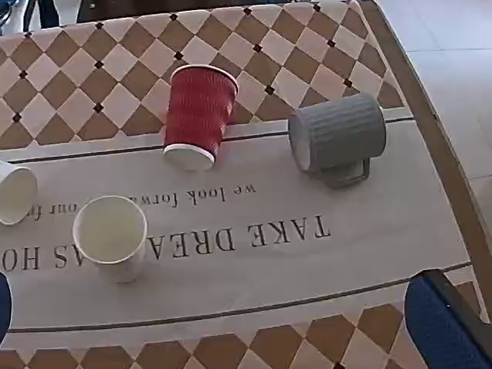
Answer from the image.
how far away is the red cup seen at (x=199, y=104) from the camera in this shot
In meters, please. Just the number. 0.566
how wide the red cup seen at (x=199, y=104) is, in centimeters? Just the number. 7.3
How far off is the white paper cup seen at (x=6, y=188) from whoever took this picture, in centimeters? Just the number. 51.4
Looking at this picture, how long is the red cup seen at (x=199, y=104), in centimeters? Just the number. 12.9
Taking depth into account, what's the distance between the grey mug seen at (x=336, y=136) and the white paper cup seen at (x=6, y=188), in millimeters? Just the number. 386
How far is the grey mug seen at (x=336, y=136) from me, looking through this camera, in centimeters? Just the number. 54.0
